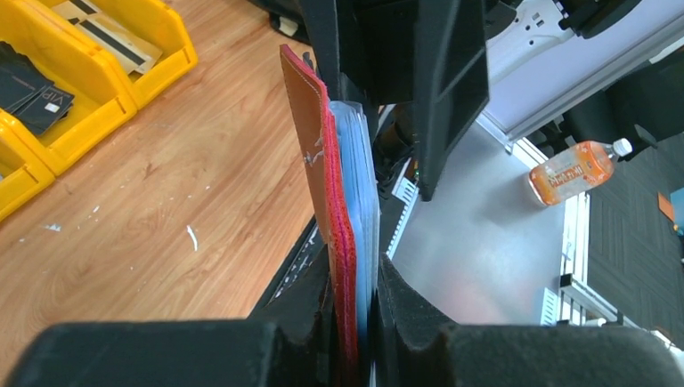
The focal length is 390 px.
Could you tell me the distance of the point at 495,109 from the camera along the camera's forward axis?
0.877m

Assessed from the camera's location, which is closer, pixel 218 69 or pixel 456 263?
pixel 218 69

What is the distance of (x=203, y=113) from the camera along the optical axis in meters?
0.554

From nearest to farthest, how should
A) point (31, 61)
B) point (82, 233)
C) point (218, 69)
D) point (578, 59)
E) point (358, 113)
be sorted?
point (358, 113) → point (82, 233) → point (31, 61) → point (218, 69) → point (578, 59)

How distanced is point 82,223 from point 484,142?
75.1 centimetres

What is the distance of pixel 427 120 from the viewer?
132 mm

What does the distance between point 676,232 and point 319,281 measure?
422.4cm

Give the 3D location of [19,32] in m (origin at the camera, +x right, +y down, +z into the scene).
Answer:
(-0.356, -0.178, 0.446)

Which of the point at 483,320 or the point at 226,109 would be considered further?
the point at 483,320

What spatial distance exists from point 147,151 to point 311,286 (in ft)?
1.528

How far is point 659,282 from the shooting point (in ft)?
8.727

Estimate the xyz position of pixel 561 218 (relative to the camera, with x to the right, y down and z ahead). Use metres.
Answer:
(0.520, 0.059, 0.878)

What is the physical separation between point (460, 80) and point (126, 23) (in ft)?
1.756

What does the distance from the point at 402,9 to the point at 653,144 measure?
2.358m

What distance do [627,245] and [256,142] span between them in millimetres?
3060

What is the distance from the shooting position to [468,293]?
2.120 feet

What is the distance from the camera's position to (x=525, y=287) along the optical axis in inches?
28.32

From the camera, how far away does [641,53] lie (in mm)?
664

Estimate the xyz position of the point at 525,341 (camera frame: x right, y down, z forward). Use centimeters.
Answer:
(1.6, 1.3, 3.2)

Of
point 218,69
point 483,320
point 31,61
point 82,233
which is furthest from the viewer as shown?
point 483,320

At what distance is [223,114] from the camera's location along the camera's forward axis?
569 millimetres

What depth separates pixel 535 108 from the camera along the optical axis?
831 mm

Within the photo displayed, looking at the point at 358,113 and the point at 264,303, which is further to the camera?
the point at 264,303
